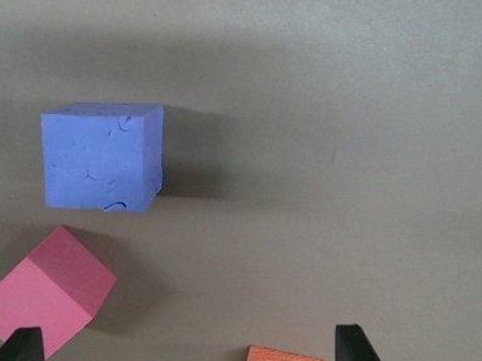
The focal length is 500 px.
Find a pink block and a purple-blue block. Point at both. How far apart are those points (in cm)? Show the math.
Pink block: at (59, 286), depth ≈ 31.9 cm
Purple-blue block: at (101, 147), depth ≈ 29.5 cm
Difference across the image ≈ 9.5 cm
Depth difference = 31.9 - 29.5 = 2.4 cm
Total distance = sqrt(difference across the image^2 + depth difference^2) = sqrt(9.5^2 + 2.4^2) = 9.8 cm
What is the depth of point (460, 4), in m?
0.320
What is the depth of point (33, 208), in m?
0.369
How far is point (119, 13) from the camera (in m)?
0.334
